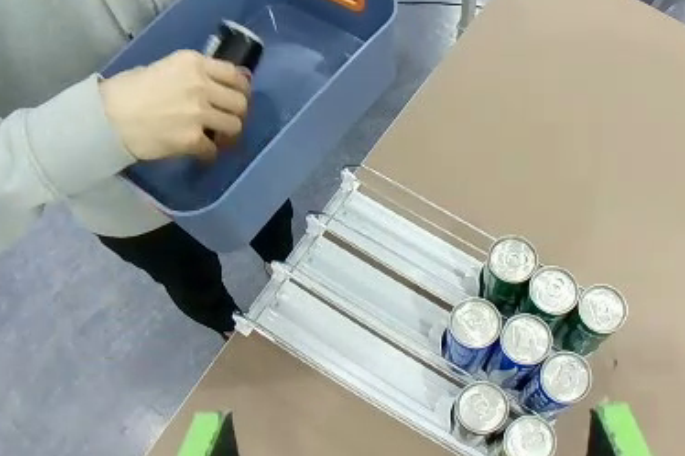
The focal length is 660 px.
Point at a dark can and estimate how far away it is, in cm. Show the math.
Location: (231, 48)
Edge pixels: (215, 36), (261, 56)
Size in the image = sqrt((261 - 215)**2 + (56 - 36)**2) = 50 px
Actual size ~ 4.5 cm
Depth = focal length * actual size / size in the image = 660 * 4.5 / 50 = 59.4 cm
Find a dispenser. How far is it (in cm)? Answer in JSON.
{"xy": [358, 303], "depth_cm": 78.2}
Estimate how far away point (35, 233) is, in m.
1.776
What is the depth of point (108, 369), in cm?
161.6
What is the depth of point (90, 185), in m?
0.483
